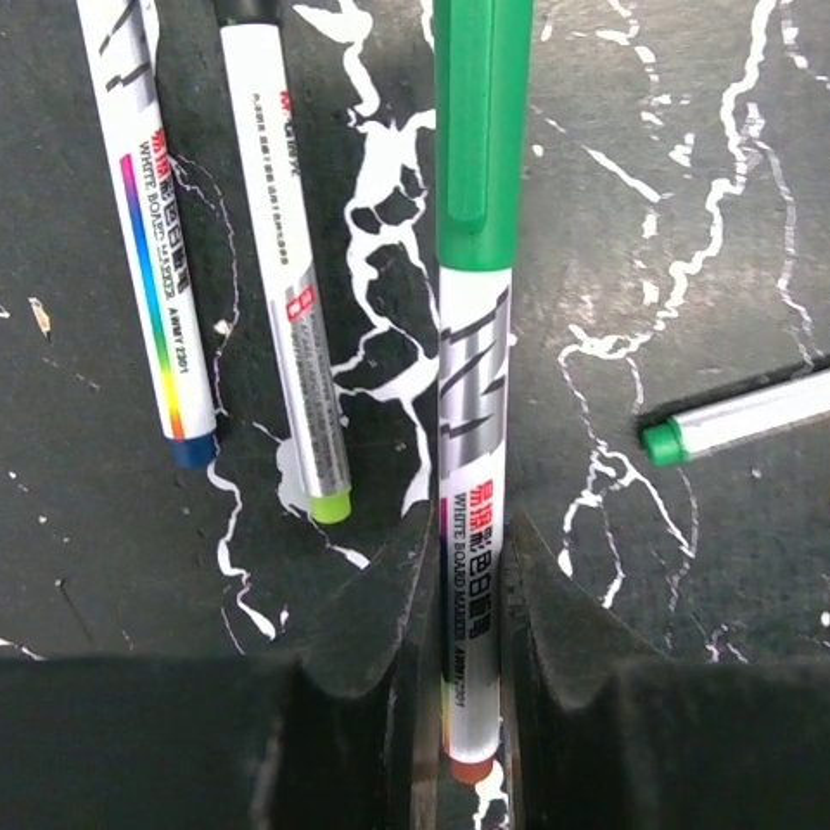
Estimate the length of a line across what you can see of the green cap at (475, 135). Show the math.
Physical size ≈ 1.0 cm
Endpoints: (436, 135), (523, 135)
Apparent size = 523 - 436 = 87 px
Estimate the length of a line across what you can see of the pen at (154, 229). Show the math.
Physical size ≈ 1.0 cm
Endpoints: (123, 236), (179, 225)
Apparent size = √((179 - 123)² + (236 - 225)²) = 57 px
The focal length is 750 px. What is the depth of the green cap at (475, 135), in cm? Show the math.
Depth = focal length × physical size / apparent size = 750 × 1.0 / 87 = 8.6 cm
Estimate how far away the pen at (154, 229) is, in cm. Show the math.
Depth = focal length × physical size / apparent size = 750 × 1.0 / 57 = 13.2 cm
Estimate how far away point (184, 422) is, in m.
0.15
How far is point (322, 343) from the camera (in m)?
0.15
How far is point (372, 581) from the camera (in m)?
0.10
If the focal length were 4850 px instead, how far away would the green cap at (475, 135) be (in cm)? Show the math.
Depth = focal length × physical size / apparent size = 4850 × 1.0 / 87 = 55.7 cm
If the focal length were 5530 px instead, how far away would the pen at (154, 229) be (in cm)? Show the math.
Depth = focal length × physical size / apparent size = 5530 × 1.0 / 57 = 97.0 cm
